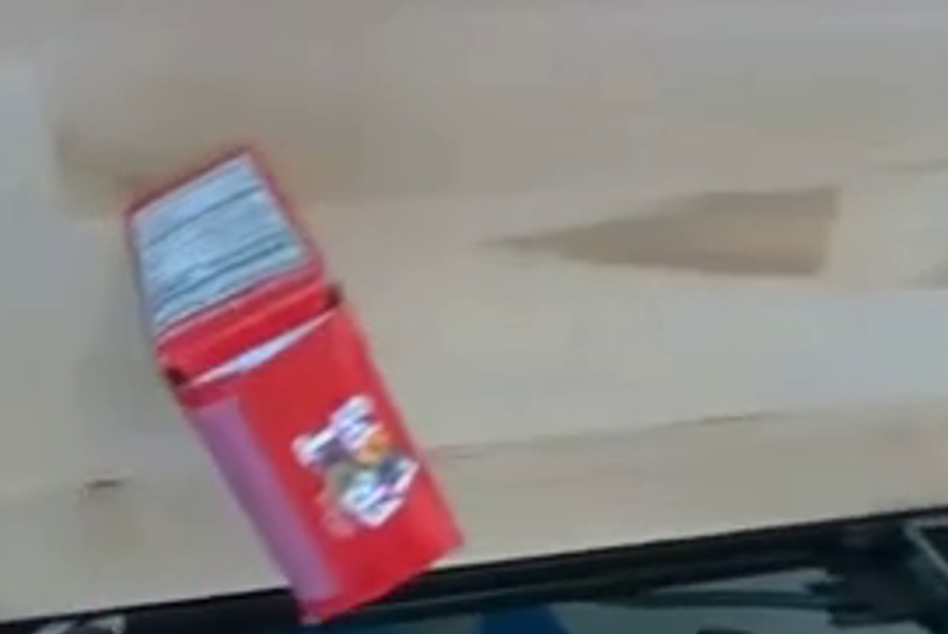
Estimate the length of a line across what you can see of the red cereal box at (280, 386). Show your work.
Physical size ≈ 3.8 cm
Edge pixels: (196, 428), (365, 344)
Size in the image = √((365 - 196)² + (428 - 344)²) = 189 px
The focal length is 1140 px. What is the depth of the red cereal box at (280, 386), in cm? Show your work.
Distance from the camera = focal length · physical size / size in the image = 1140 · 3.8 / 189 = 22.9 cm
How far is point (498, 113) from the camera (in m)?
0.335
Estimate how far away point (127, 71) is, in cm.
31.0
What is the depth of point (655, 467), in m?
0.415
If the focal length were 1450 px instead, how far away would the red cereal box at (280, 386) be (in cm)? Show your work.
Distance from the camera = focal length · physical size / size in the image = 1450 · 3.8 / 189 = 29.2 cm
